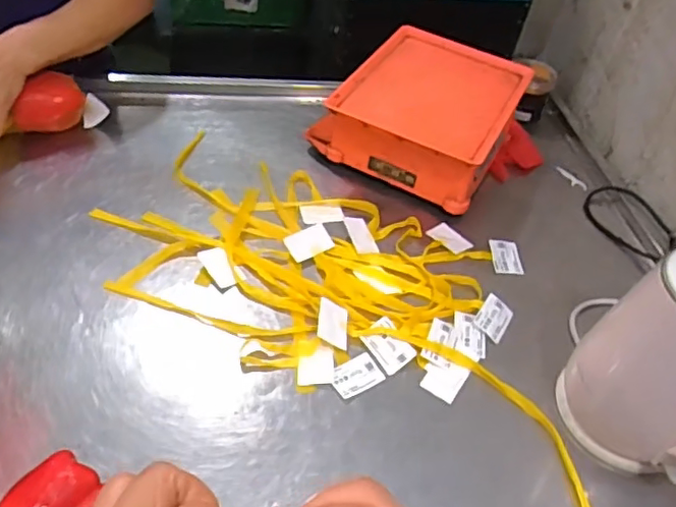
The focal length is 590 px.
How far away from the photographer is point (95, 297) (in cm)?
72.1

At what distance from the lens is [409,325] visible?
712 millimetres

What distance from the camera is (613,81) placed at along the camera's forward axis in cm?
104.2

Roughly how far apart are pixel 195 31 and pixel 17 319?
1.36m

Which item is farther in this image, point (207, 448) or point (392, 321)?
point (392, 321)

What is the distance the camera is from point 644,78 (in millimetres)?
963

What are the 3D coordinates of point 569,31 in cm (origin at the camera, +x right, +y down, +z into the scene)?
(46.3, -44.5, 118.3)

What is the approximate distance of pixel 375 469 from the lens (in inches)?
23.51

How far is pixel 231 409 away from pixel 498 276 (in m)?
0.40

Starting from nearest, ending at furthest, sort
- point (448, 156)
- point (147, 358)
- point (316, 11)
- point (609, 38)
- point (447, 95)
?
point (147, 358)
point (448, 156)
point (447, 95)
point (609, 38)
point (316, 11)

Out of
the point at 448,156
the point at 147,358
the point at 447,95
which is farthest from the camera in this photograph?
the point at 447,95

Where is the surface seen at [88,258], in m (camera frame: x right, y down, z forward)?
(-0.323, 0.006, 0.765)

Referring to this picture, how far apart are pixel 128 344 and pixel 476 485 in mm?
409

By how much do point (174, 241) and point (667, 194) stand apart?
737 mm

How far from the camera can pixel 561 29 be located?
3.977 ft

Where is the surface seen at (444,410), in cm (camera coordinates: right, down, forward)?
(11.7, 17.3, 65.1)

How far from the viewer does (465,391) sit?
66.9cm

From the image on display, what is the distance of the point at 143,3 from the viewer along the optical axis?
0.99 meters

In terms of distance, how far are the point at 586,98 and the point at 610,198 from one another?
26.0cm

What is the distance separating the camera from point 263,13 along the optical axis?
1.80 metres

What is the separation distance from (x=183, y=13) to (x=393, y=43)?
1017mm

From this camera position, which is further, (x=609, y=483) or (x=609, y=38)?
(x=609, y=38)

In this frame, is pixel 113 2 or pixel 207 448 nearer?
pixel 207 448
